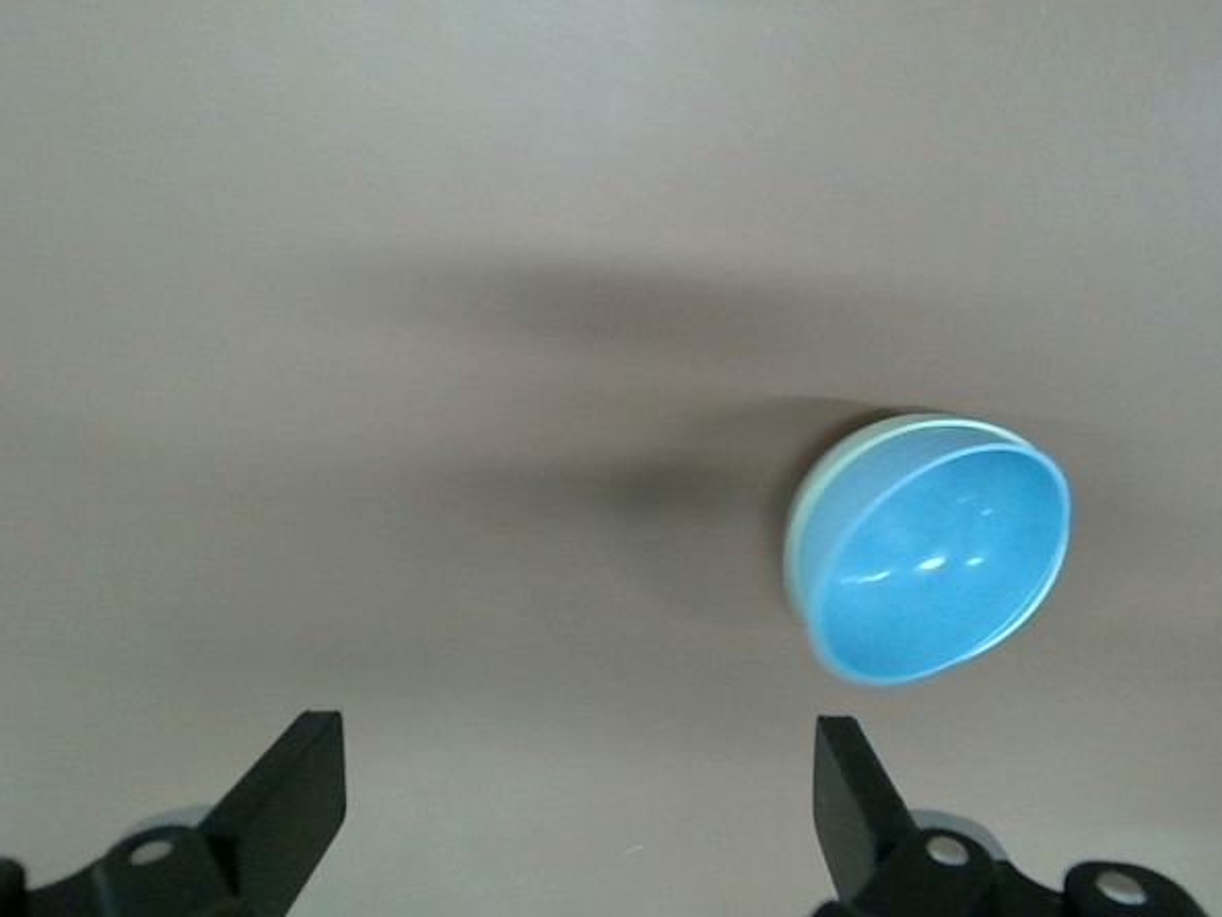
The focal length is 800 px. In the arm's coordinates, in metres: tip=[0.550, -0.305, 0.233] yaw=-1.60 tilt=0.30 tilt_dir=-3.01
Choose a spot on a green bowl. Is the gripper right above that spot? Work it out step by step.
Green bowl: pixel (796, 555)
Going straight down, the gripper lands at: (584, 370)
Gap right in the picture ~ 0.095 m
Gap up in the picture ~ -0.076 m
Picture right, in the arm's axes = (cos(yaw), sin(yaw)) = (cos(-1.60), sin(-1.60)) = (-0.029, -1.000)
Picture up, in the arm's axes = (-sin(yaw), cos(yaw)) = (1.000, -0.029)
Move = gap right * picture right + gap up * picture up = 0.095 * (-0.029, -1.000) + (-0.076) * (1.000, -0.029) = (-0.079, -0.093) m
Target = tip + move = (0.550, -0.305) + (-0.079, -0.093) = (0.471, -0.398) m
Length of the move = sqrt((-0.079)**2 + (-0.093)**2) = 0.122 m
Lined up (within 0.02 m)? 0.122 >= 0.02, so no
